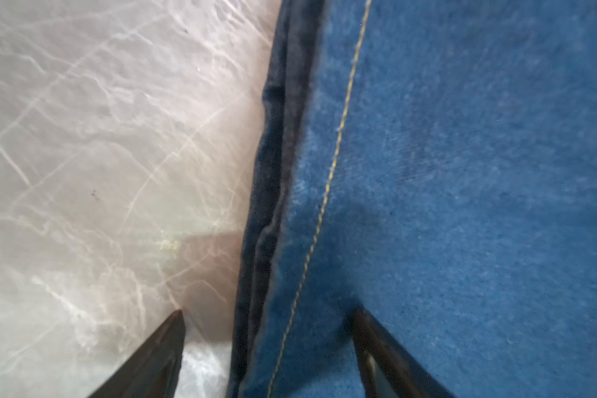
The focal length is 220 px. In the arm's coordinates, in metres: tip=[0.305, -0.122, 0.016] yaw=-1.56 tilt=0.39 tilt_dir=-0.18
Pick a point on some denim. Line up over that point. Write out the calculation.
Denim: at (449, 238)
Where the gripper would land: (269, 324)
Gap right in the image ≈ 0.071 m
Gap up in the image ≈ 0.034 m
Image right, in the arm's axes = (cos(yaw), sin(yaw)) = (cos(-1.56), sin(-1.56)) = (0.011, -1.000)
Image up, in the arm's axes = (-sin(yaw), cos(yaw)) = (1.000, 0.011)
Move = gap right · image right + gap up · image up = 0.071 · (0.011, -1.000) + 0.034 · (1.000, 0.011) = (0.035, -0.071) m
Goal = tip + move = (0.305, -0.122) + (0.035, -0.071) = (0.340, -0.193) m
Length of the move = √(0.035² + (-0.071)²) = 0.079 m
Lined up before moving (within 0.02 m)? 0.079 ≥ 0.02, so no
